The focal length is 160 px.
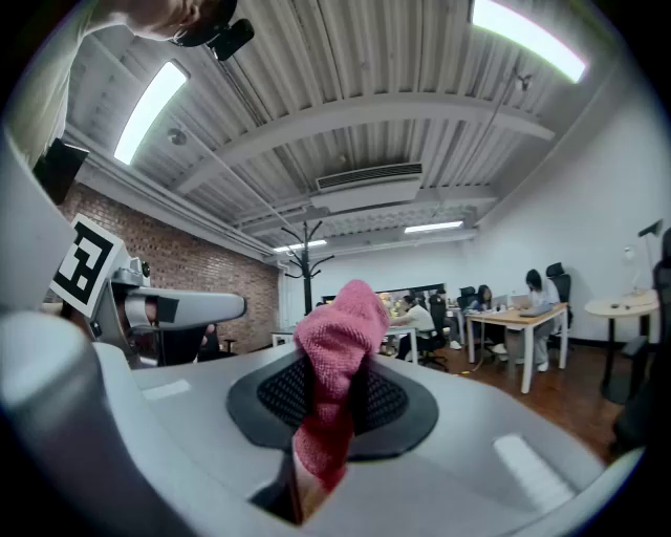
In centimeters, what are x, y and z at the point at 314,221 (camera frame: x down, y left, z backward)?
(-82.4, 43.8, -297.4)

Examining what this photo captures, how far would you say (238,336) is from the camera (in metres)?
2.79

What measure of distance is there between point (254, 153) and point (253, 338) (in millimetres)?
3512

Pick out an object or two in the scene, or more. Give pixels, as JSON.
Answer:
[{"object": "bunched pink terry cloth", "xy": [338, 341]}]

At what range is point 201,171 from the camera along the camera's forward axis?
150.7 centimetres

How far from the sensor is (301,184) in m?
2.29

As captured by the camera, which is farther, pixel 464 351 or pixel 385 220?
pixel 385 220

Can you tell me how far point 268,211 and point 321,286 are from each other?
2732 millimetres

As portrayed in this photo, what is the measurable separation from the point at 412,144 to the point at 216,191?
3005mm

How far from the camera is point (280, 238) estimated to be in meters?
4.14

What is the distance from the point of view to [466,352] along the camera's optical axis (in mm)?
2020

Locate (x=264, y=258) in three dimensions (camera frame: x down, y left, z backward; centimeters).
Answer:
(-15.9, 188.8, -394.4)

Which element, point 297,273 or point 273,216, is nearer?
point 273,216

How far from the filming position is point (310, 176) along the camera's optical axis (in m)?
2.17

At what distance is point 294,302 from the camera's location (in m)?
4.47

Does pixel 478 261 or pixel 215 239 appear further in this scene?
pixel 478 261

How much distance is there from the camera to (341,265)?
468.4cm

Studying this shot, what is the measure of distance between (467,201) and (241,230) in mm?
4501
